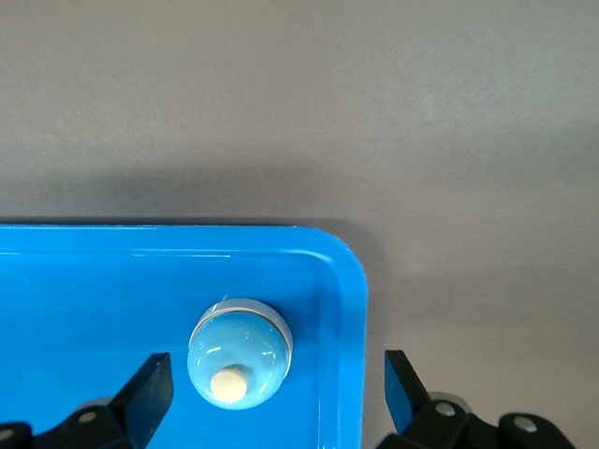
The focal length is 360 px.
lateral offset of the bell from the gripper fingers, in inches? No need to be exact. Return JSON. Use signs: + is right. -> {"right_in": -1}
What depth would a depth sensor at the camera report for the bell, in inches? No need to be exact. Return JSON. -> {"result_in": 8}
